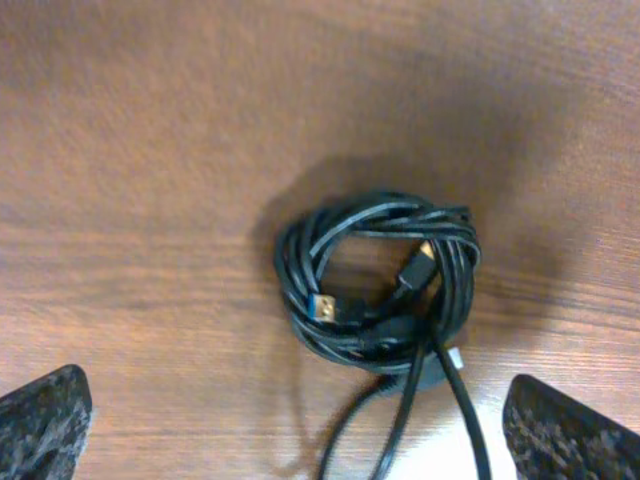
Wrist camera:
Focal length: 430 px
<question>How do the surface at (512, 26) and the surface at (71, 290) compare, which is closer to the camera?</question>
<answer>the surface at (71, 290)</answer>
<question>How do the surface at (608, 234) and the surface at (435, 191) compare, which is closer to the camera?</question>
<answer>the surface at (435, 191)</answer>
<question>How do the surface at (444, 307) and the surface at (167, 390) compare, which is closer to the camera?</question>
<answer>the surface at (167, 390)</answer>
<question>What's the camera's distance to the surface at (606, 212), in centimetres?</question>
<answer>That's 31.6cm.</answer>
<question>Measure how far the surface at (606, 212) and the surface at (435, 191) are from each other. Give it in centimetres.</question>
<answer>Best guess: 14.3cm.</answer>
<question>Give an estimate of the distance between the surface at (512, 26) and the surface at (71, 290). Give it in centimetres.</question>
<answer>They're about 31.1cm apart.</answer>
